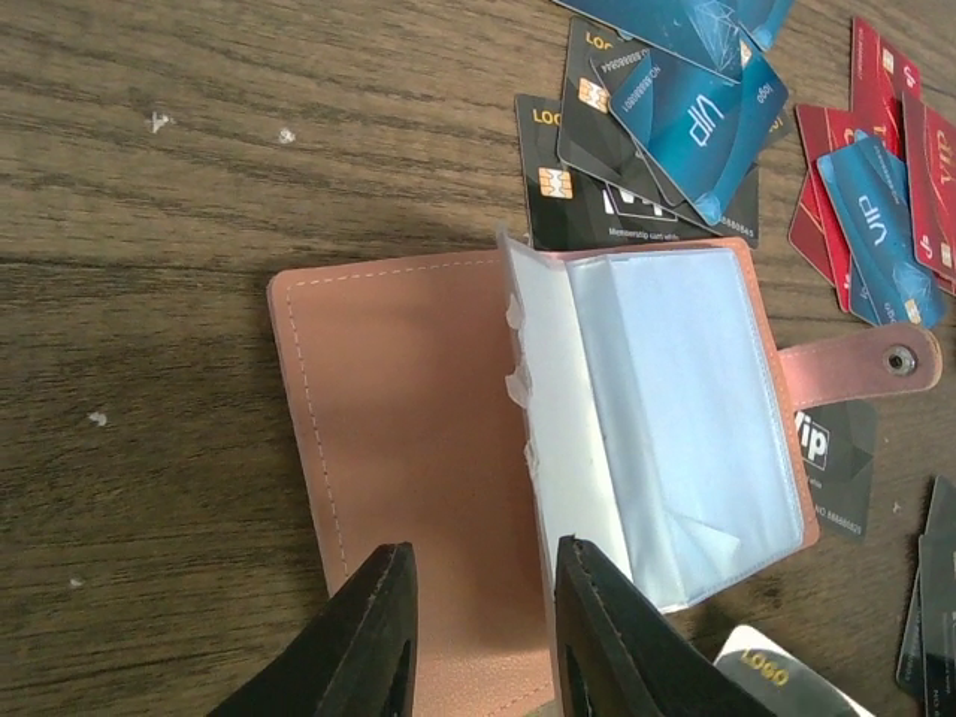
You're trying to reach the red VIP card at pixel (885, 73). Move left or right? right
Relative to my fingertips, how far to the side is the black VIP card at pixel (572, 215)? My estimate is 2.5 cm right.
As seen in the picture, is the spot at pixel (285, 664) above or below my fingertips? In the picture, the spot at pixel (285, 664) is below the fingertips.
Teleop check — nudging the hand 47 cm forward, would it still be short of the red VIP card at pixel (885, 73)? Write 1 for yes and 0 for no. 0
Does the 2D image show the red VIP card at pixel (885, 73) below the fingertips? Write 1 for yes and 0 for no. 0.
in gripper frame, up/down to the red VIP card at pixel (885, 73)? Moving 8.1 cm up aligns it.
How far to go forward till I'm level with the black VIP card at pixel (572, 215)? I'd say 10.0 cm.
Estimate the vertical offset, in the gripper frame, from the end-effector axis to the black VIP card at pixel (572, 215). 3.9 cm up in the tool frame.
